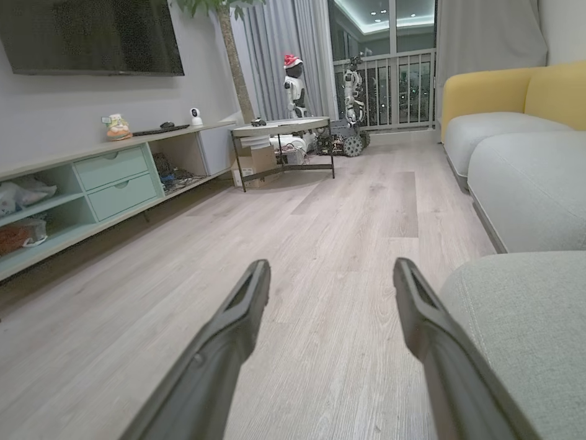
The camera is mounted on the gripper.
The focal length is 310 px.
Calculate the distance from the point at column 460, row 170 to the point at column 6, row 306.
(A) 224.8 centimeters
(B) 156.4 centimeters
A

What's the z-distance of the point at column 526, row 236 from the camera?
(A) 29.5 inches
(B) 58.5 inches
A

